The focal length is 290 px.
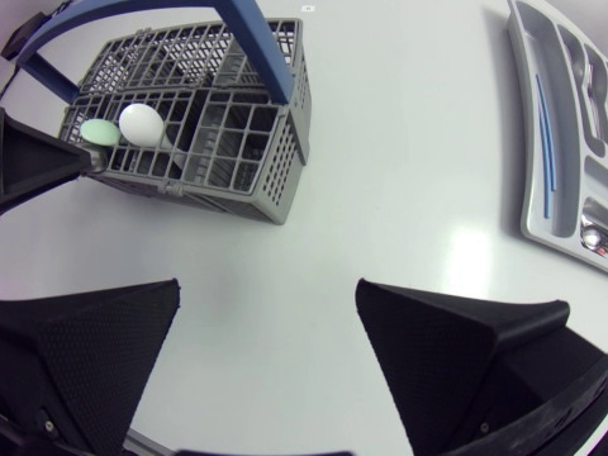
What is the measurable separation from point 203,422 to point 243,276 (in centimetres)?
18.1

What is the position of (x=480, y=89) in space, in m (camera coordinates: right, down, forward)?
(0.224, -0.164, 0.277)

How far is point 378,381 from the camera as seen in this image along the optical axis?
24.7cm

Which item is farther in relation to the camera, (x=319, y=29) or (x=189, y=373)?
(x=319, y=29)

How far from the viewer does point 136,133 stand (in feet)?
0.52

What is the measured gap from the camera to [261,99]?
6.74 inches

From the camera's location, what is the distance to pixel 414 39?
0.967 ft

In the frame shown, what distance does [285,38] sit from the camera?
0.18 m

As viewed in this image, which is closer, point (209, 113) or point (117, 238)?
point (209, 113)

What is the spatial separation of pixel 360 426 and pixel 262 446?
107 mm

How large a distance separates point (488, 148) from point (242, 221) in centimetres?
28.2

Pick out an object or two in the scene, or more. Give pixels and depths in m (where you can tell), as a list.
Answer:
- white spoon (141,123): 0.156 m
- organizer (537,190)
- basket (245,165)
- pale green spoon (100,131): 0.166 m

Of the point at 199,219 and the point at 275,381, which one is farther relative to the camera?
the point at 199,219

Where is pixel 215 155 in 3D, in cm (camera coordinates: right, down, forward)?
(-5.3, -4.5, 16.6)

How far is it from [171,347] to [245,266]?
0.416ft

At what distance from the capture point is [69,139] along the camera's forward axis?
192mm

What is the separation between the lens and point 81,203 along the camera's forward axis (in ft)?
1.03

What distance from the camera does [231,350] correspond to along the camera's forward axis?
0.27 m
